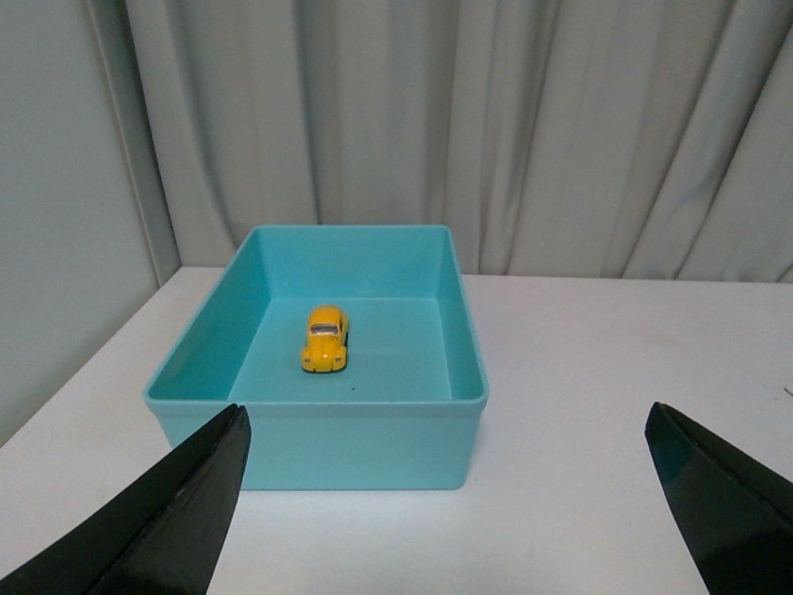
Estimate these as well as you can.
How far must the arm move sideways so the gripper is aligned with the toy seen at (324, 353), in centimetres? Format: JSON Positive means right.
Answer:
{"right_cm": -8.1}
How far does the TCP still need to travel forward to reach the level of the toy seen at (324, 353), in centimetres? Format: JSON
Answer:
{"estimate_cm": 33.0}
